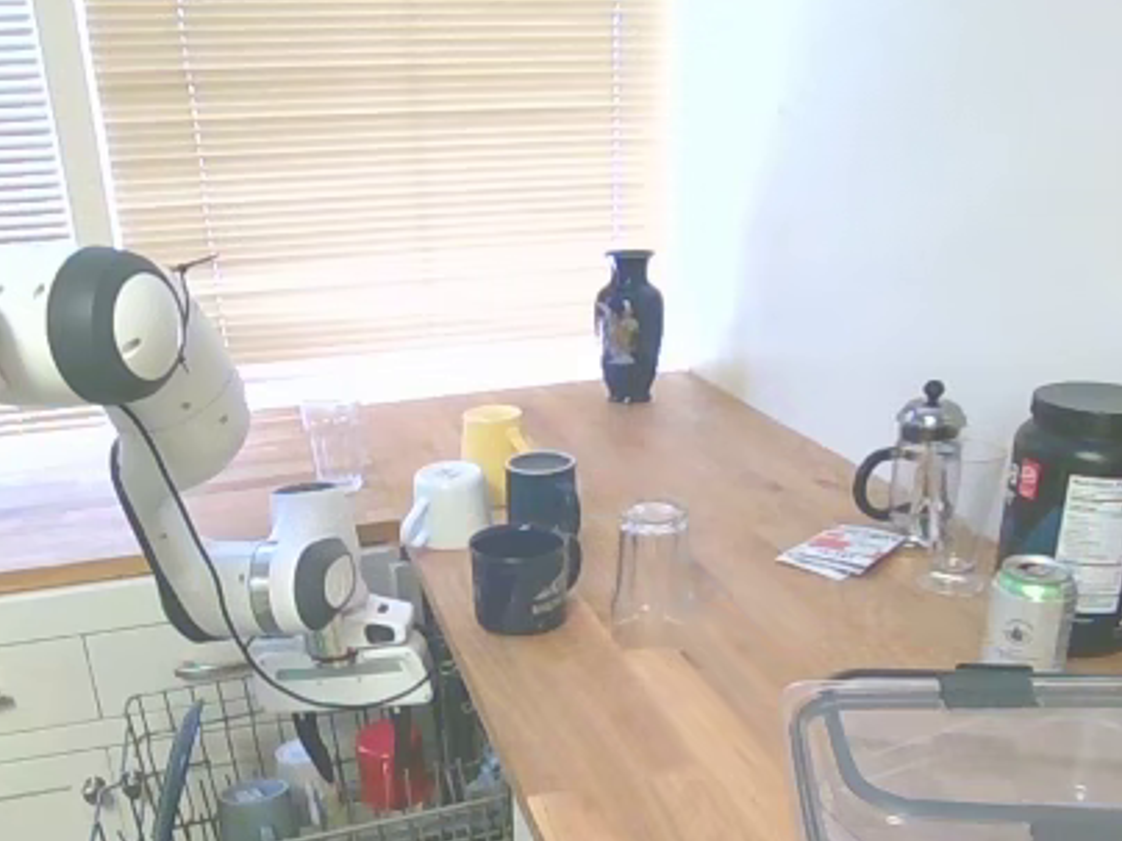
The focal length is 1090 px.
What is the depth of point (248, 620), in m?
1.045
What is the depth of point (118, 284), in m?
0.680
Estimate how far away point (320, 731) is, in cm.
122.8
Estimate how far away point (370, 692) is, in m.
1.183
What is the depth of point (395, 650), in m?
1.153
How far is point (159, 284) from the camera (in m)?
0.706
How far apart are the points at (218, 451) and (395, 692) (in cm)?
39.5
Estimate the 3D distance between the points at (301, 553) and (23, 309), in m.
0.398
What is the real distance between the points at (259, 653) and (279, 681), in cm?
3.8
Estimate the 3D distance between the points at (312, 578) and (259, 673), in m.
0.214
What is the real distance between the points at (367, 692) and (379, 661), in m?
0.039
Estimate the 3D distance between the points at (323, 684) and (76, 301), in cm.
60.0
